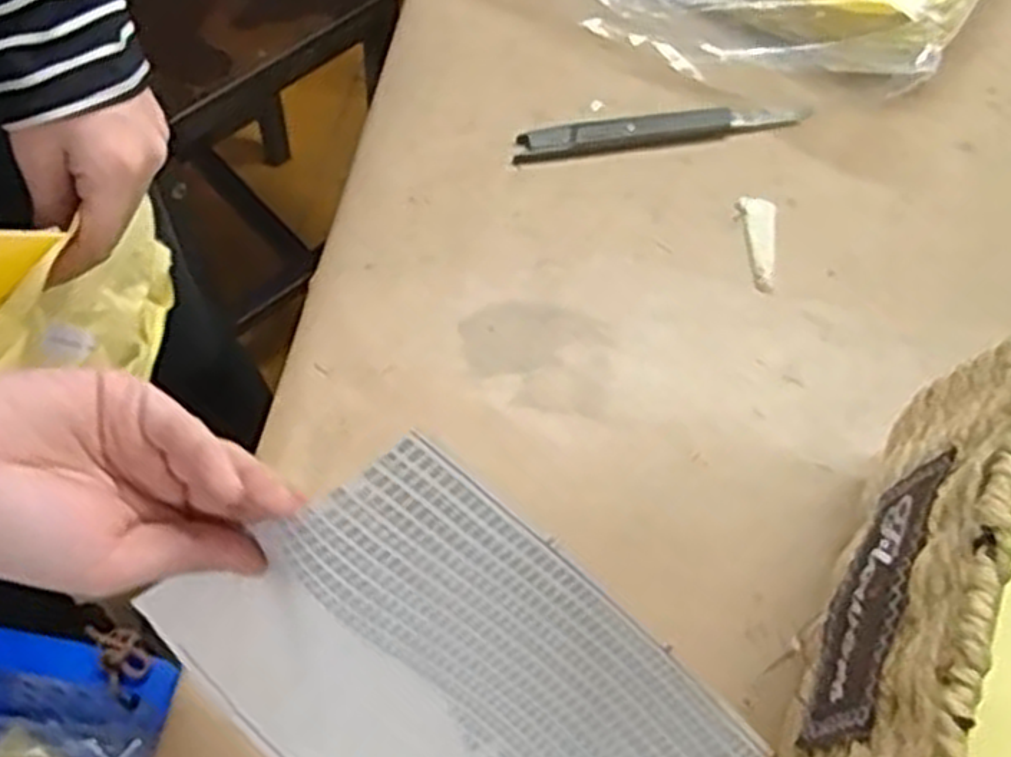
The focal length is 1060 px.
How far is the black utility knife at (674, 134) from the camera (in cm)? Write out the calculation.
Edges: (512, 147), (797, 113)
Real size parallel to the image plane ≈ 16.3 cm
Size in pixels = √((797 − 512)² + (147 − 113)²) = 287 px
Depth = focal length × real size / size in pixels = 1060 × 16.3 / 287 = 60.2 cm
